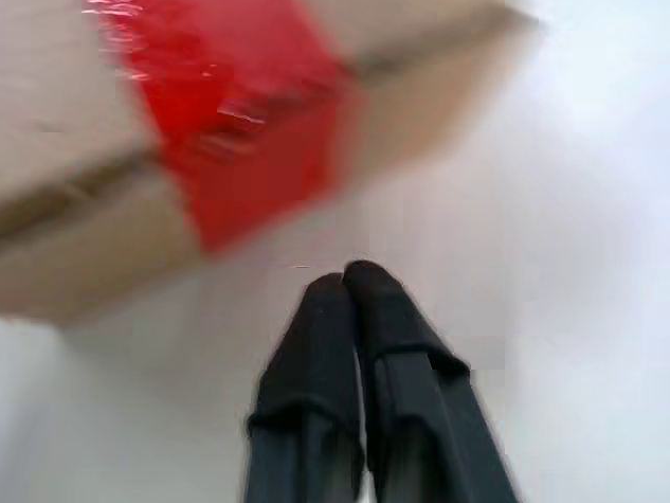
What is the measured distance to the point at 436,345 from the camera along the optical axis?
0.214 ft

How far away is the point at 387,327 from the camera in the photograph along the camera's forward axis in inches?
2.65

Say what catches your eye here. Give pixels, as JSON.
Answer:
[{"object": "red tape", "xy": [231, 124]}]

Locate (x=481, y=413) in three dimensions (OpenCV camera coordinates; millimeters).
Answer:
(21, 23, 60)

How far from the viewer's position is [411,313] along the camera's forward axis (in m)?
0.071

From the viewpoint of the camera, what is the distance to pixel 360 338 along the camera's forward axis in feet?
0.231

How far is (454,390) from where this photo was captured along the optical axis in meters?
0.062

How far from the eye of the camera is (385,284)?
0.255 feet

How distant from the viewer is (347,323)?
71 mm

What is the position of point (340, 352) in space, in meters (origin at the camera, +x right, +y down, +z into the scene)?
(0.001, 0.016, 0.066)

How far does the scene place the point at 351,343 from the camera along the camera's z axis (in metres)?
0.068
